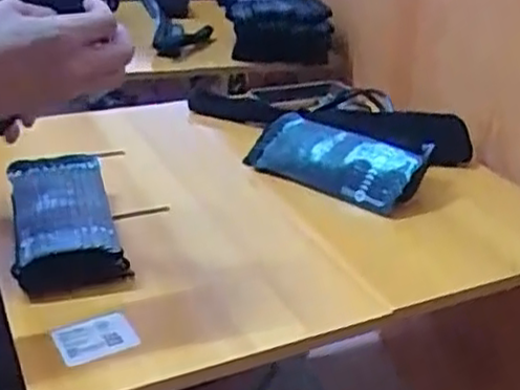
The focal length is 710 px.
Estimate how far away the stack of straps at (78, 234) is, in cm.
70.8
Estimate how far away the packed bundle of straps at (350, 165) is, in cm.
86.7
